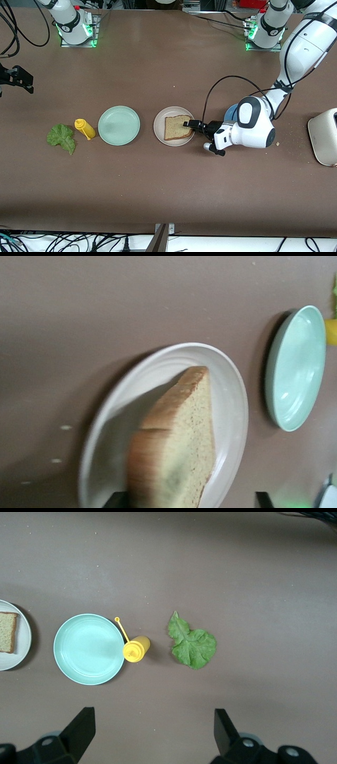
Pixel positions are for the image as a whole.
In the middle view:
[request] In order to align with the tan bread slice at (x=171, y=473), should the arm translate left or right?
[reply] left
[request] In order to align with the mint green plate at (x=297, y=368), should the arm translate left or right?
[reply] right
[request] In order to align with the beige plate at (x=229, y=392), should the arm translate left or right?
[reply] right
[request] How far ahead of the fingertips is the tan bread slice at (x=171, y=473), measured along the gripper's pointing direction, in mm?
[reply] 22 mm forward.
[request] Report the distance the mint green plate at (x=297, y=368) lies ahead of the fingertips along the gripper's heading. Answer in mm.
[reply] 317 mm more.
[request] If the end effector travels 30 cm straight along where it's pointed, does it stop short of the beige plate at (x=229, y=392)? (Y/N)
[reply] N
